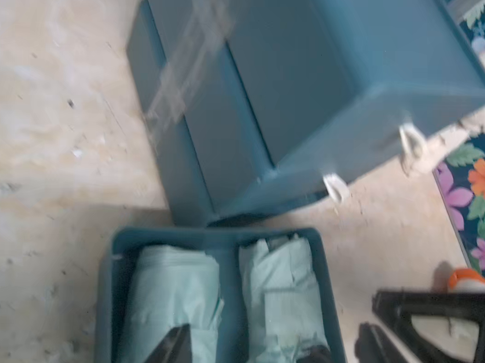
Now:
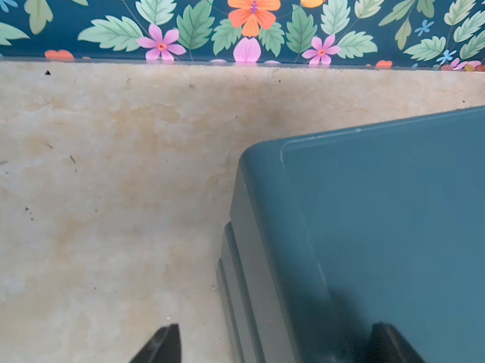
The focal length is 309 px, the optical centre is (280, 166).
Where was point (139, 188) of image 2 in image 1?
out of view
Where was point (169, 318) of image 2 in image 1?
[51, 41]
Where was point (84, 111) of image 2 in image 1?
out of view
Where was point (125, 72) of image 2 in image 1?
out of view
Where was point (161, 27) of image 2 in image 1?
out of view
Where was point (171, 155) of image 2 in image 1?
out of view
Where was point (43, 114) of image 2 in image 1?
out of view
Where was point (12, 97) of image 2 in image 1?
out of view
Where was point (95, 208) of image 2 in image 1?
out of view
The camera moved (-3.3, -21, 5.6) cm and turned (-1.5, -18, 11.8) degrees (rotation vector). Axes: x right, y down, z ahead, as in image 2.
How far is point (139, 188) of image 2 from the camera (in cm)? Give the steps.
Match in image 1: out of view, so can't triangulate
Estimated depth ≈ 33.1 cm
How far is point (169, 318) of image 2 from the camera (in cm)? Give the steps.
Match in image 1: (51, 41)
Lens distortion: small, but non-square pixels can throw off triangulation
Estimated depth ≈ 28.0 cm
